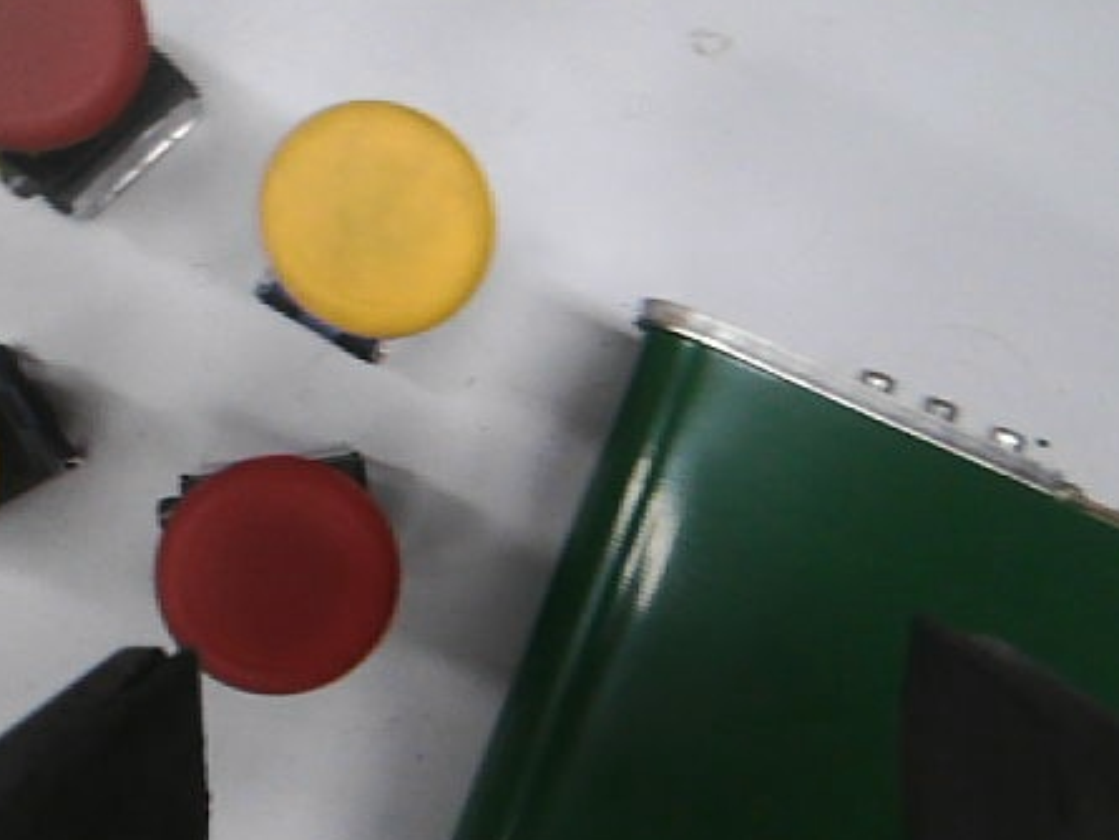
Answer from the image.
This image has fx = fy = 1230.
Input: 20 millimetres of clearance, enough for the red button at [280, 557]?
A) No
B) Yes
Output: A
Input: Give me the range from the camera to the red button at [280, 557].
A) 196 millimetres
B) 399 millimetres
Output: A
